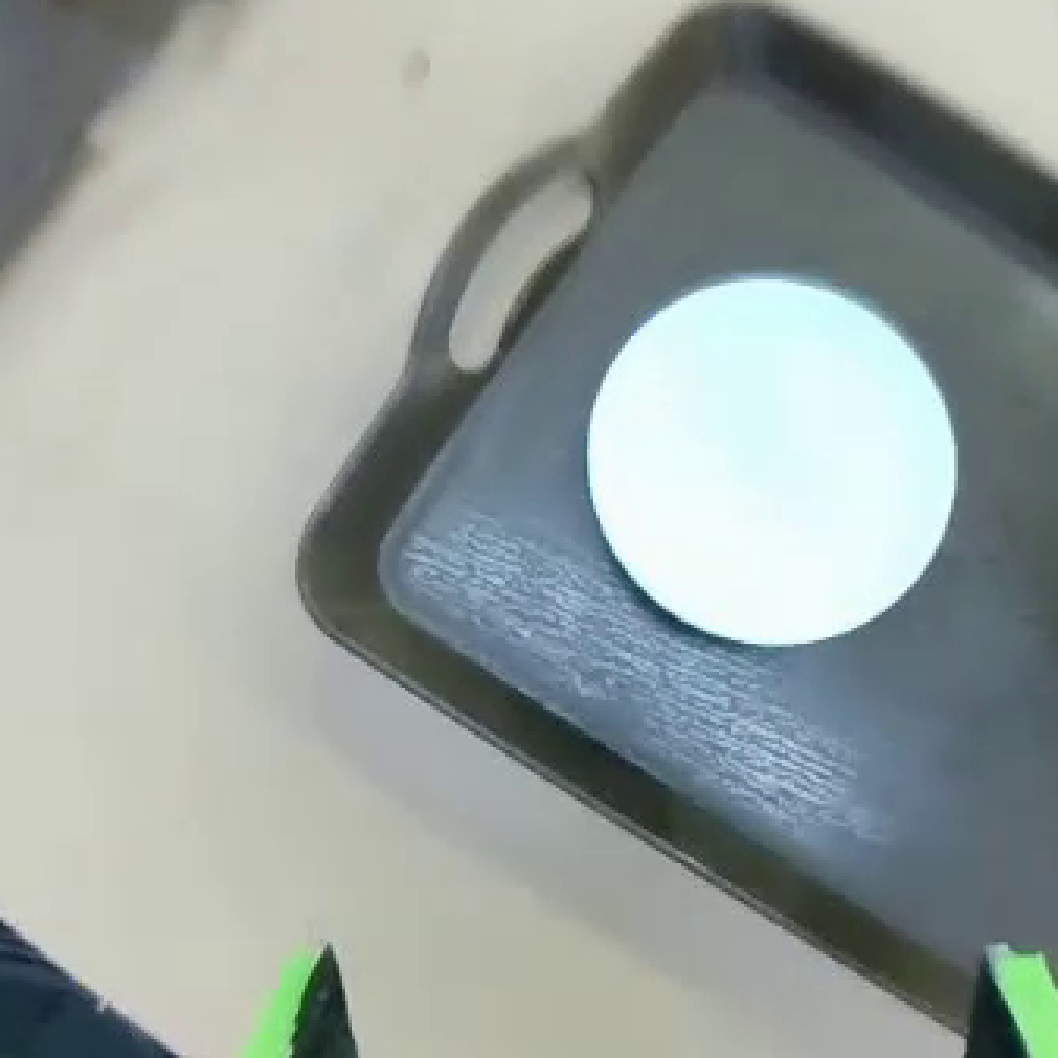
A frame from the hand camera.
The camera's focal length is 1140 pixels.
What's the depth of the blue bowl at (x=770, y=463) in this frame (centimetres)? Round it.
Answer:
34 cm
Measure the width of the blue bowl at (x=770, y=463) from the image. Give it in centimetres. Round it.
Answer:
11 cm
